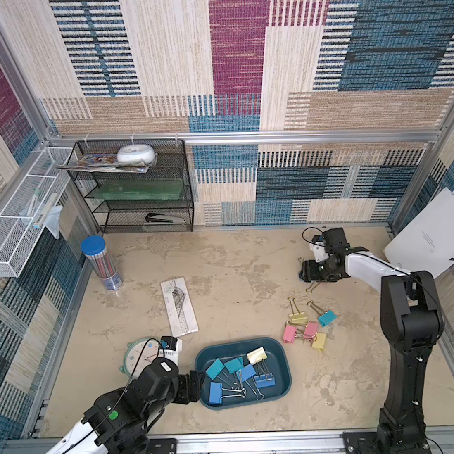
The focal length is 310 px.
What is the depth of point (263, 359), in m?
0.882
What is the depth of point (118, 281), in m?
1.043
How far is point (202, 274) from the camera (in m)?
1.096
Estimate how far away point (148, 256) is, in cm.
115.6
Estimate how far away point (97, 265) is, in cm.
94.8
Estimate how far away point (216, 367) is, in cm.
86.8
